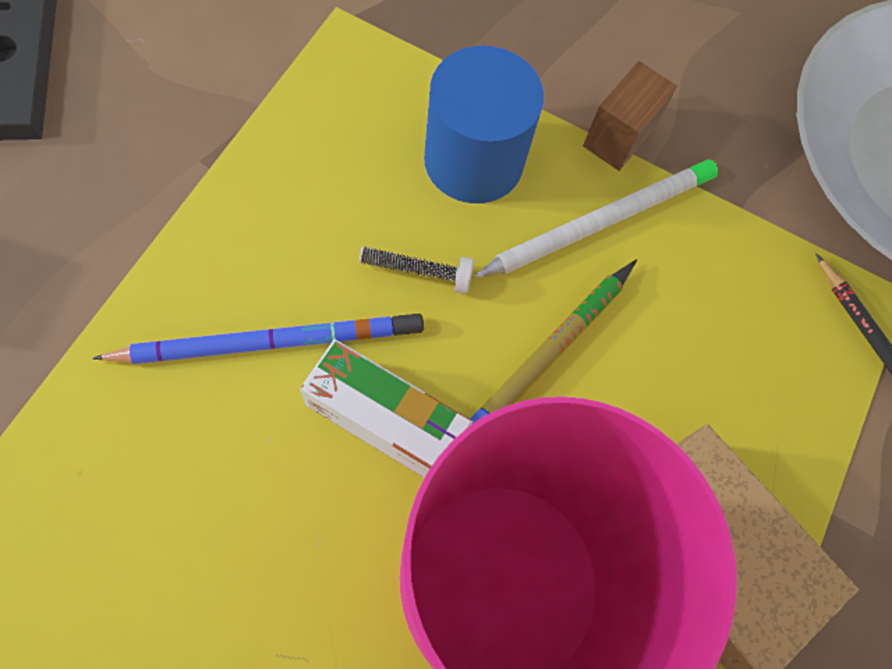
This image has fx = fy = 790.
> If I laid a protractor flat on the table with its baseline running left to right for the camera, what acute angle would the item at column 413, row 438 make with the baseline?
31°
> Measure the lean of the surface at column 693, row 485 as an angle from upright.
1°
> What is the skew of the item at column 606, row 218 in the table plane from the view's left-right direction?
28°
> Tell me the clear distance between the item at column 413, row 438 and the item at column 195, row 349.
7 mm
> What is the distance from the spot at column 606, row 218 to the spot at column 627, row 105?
49 mm
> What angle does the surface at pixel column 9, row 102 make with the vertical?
90°
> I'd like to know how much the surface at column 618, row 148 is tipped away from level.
90°
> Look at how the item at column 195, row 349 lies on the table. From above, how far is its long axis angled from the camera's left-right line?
8°
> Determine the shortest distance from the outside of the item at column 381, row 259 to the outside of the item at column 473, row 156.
32 mm
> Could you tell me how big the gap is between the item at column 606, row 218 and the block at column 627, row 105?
15 mm
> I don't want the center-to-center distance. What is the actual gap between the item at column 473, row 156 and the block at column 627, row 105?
29 mm
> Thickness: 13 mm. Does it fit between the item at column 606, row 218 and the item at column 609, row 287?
yes
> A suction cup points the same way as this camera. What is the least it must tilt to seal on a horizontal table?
21°
